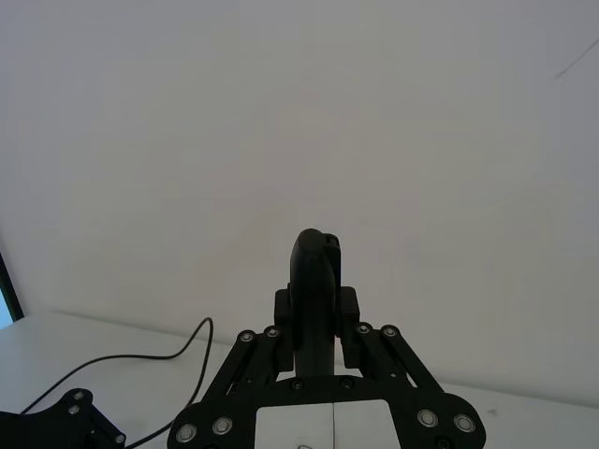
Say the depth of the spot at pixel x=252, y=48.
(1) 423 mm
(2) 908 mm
1
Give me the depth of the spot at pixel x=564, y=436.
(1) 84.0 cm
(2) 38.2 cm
2
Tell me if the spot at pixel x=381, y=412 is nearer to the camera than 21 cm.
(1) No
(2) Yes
2
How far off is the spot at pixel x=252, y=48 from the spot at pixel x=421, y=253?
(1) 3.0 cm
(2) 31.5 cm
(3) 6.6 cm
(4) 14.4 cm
2
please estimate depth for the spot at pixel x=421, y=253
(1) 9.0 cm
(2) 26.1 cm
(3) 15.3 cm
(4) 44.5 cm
4
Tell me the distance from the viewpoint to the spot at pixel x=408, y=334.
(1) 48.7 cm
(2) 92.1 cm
1
